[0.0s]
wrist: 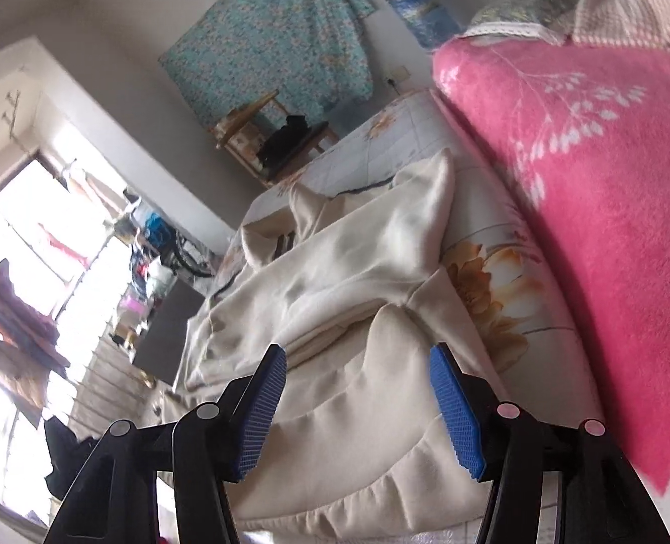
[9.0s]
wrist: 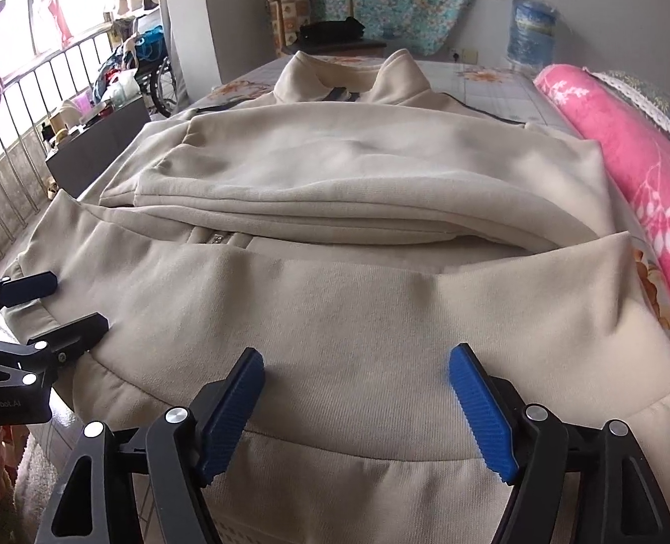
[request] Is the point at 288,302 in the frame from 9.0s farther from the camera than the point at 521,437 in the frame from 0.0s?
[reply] yes
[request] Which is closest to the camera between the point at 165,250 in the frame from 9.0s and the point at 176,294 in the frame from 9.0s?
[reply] the point at 176,294 in the frame from 9.0s
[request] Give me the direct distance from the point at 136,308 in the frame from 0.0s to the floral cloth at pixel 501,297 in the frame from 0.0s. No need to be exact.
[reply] roughly 191 centimeters
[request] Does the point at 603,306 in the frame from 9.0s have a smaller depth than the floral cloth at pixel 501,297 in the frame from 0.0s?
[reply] yes
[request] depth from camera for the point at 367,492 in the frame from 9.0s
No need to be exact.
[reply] roughly 8 centimeters
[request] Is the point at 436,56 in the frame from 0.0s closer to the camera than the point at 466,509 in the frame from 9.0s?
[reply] no
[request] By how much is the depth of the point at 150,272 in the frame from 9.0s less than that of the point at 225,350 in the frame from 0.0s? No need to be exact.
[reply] 24 centimeters
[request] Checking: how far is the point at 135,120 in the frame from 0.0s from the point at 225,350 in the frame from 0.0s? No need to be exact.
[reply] roughly 179 centimeters
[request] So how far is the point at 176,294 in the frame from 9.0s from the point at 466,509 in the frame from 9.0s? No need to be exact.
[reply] roughly 16 centimeters
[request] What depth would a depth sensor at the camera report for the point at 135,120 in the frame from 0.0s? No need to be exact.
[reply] roughly 141 centimeters
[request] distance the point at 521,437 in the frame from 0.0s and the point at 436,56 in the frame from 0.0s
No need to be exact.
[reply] roughly 75 centimeters
